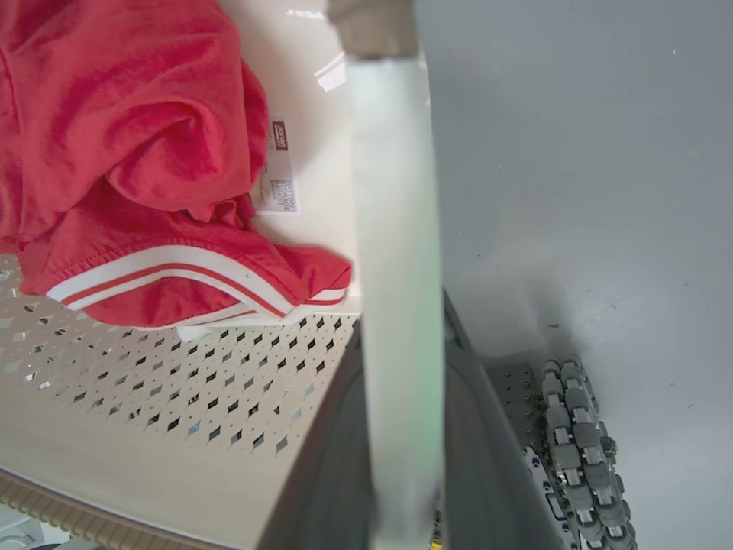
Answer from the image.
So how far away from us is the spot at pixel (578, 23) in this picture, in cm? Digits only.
32.7
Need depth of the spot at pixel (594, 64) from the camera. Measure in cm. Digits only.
33.4
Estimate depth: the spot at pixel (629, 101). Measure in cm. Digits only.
32.9
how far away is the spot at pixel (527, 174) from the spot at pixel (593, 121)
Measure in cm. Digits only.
7.7
